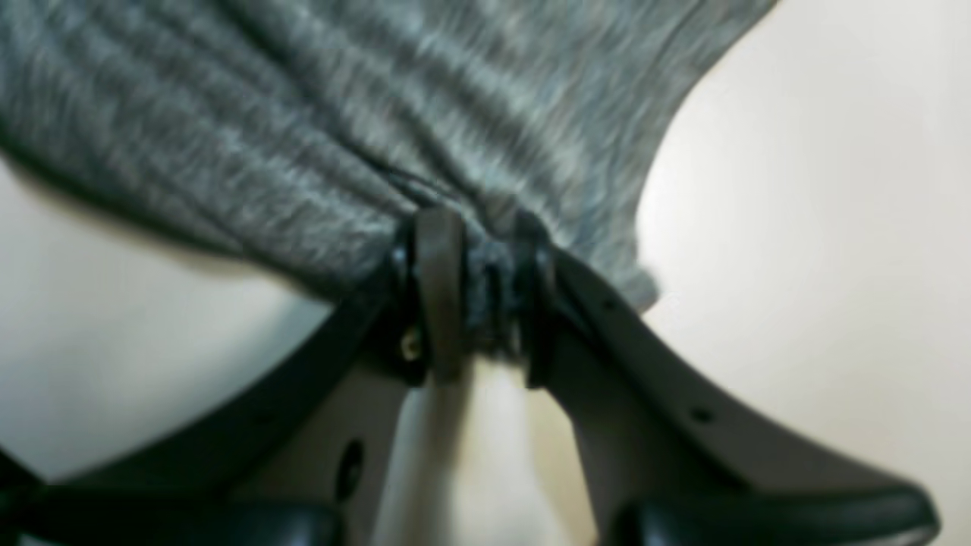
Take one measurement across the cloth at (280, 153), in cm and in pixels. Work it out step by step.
Real span ≈ 16.4 cm
Edge pixels: (15, 153), (655, 153)
Span in pixels = 655 − 15 = 640 px
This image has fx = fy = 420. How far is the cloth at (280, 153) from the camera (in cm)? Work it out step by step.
Distance from the camera = focal length × real span ÷ span in pixels = 420 × 16.4 ÷ 640 = 10.8 cm
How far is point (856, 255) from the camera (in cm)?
15.6
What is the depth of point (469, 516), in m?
0.12
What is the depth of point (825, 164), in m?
0.15
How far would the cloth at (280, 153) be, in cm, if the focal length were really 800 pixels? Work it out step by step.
Distance from the camera = focal length × real span ÷ span in pixels = 800 × 16.4 ÷ 640 = 20.5 cm
